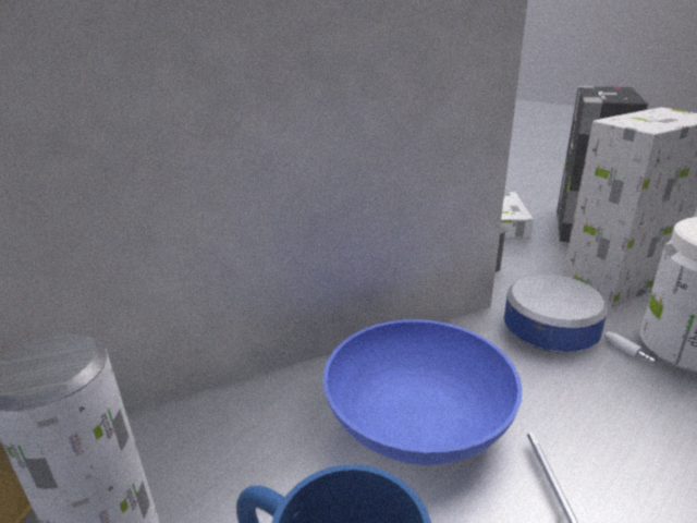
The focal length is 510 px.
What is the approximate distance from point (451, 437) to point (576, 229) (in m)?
0.269

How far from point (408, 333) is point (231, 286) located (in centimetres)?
14.9

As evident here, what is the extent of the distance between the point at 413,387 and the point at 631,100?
40.0 centimetres

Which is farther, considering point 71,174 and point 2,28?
point 71,174

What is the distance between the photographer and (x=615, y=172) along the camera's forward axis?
0.460m

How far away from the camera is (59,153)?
0.984 ft

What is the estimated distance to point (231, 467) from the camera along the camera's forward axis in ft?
1.134

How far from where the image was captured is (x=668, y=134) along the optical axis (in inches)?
16.91

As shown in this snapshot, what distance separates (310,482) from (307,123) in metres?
0.229

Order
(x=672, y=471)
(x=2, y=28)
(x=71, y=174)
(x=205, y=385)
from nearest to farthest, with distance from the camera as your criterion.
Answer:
1. (x=2, y=28)
2. (x=71, y=174)
3. (x=672, y=471)
4. (x=205, y=385)

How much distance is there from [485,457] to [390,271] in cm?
16.3

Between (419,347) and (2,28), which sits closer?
(2,28)

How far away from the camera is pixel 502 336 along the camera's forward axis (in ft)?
1.531

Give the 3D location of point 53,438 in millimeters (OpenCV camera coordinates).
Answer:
(-130, 78, 226)

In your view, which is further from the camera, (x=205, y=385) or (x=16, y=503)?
(x=205, y=385)

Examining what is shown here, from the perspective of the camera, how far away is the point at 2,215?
0.302 meters

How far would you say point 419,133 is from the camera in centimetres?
39.1

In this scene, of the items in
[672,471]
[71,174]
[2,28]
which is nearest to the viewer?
[2,28]

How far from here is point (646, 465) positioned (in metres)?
0.338

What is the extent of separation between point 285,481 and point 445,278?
0.735 feet

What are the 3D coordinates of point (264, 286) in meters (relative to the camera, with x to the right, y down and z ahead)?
(-0.065, 0.019, 0.393)

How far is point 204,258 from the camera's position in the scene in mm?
364

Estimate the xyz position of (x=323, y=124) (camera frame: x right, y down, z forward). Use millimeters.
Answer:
(-17, -95, 358)
